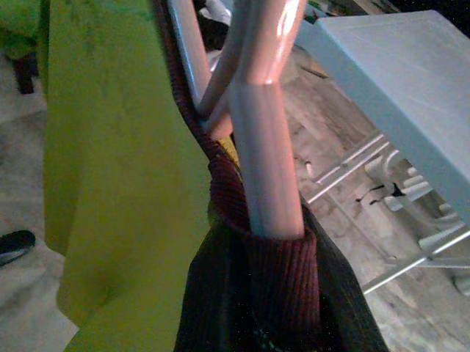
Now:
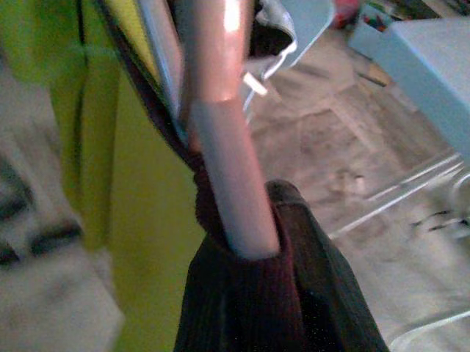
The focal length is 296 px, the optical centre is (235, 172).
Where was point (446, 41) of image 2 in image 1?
[363, 36]
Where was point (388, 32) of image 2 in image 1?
[315, 29]
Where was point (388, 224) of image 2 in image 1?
[336, 202]
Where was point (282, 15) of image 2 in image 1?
[224, 14]
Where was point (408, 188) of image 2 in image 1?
[348, 167]
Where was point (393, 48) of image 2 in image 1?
[320, 42]
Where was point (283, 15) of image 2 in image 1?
[225, 13]
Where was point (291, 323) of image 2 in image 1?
on the gripper
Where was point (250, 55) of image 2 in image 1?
hidden
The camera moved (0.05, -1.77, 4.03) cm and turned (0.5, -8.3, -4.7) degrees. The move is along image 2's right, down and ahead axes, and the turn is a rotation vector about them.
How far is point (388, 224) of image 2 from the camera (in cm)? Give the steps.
In image 1: (336, 202)
Lens distortion: small
Corrected for the turn = (336, 202) rotated by (-0.5, 8.3, 4.7) degrees = (384, 217)
Parallax in y = 217 - 224 = -7 px, too small to triangulate
Estimated depth ~ 118.0 cm
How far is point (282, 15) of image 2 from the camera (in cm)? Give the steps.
In image 1: (224, 14)
Lens distortion: small
Corrected for the turn = (224, 14) rotated by (-0.5, 8.3, 4.7) degrees = (280, 17)
Parallax in x = 280 - 282 = -2 px, too small to triangulate
Estimated depth ~ 60.6 cm
